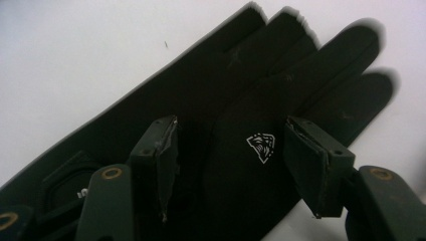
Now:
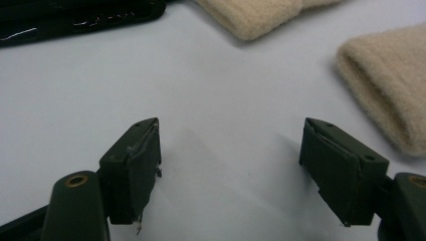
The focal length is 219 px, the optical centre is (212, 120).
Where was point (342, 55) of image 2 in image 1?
out of view
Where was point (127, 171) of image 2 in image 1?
on the gripper
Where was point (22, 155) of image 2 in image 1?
out of view
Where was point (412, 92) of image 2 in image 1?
out of view
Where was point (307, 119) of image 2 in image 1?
on the gripper
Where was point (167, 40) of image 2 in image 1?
out of view
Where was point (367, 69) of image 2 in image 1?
out of view
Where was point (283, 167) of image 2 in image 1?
moved
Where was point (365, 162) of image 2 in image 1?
on the gripper
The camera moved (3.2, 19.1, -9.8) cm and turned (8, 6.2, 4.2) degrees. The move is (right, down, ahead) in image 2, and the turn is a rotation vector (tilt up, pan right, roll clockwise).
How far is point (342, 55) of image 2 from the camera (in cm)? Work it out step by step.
Match in image 1: out of view, so can't triangulate
Depth ≈ 12.8 cm
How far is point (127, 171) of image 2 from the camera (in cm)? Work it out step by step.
Match in image 1: it moves with the camera, so can't triangulate
Depth ≈ 6.2 cm
